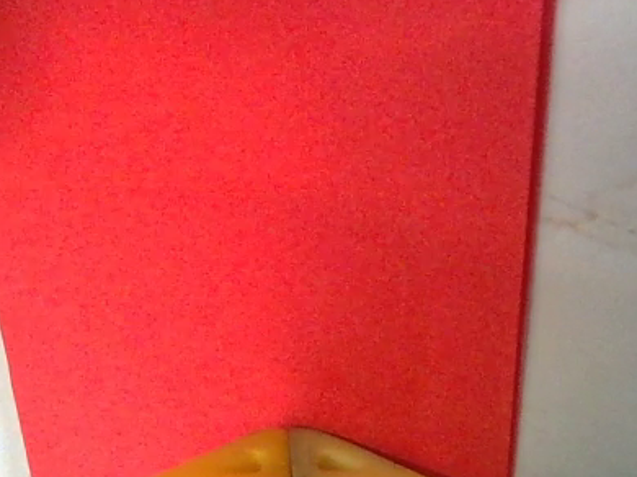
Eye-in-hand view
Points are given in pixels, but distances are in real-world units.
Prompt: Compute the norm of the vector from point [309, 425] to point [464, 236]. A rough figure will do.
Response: 4 cm

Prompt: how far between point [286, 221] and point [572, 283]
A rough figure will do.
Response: 3 cm

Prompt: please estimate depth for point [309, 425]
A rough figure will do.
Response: 9 cm

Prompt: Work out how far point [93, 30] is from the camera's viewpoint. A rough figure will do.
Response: 9 cm

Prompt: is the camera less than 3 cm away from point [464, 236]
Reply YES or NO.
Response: NO

